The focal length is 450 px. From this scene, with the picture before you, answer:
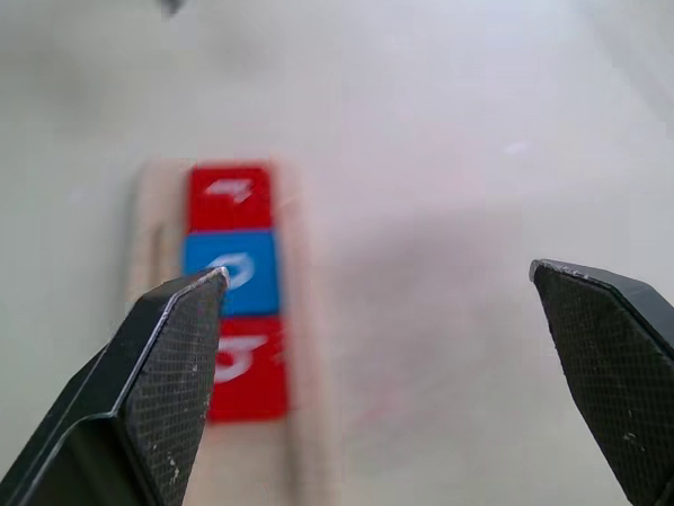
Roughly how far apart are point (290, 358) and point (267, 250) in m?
0.040

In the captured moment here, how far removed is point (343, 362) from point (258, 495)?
0.161 ft

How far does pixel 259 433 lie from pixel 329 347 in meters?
0.037

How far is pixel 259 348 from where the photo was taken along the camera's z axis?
149mm

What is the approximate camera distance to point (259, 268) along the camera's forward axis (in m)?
0.161

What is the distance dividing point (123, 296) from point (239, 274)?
0.139 ft

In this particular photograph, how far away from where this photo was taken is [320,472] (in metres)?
0.139

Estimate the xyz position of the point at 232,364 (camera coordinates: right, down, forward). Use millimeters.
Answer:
(-34, 36, 144)

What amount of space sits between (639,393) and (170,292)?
0.077 metres

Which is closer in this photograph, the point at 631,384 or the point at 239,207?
the point at 631,384

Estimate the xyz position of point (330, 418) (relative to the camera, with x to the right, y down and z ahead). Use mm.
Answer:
(-2, 55, 147)

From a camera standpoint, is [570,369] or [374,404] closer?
[570,369]

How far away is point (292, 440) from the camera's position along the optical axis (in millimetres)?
142

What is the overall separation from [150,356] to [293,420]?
0.092 m

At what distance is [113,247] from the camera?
16.8 centimetres

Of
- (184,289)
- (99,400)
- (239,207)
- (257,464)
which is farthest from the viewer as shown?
(239,207)

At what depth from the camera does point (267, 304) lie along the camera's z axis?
156mm

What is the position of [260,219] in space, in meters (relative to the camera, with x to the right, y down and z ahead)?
(-0.029, -0.013, 0.171)

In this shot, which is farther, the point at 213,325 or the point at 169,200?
the point at 169,200

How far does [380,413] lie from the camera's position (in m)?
0.149

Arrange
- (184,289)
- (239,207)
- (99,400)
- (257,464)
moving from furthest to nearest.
(239,207), (257,464), (184,289), (99,400)

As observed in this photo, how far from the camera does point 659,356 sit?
0.063 meters

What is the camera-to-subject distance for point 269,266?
163 mm
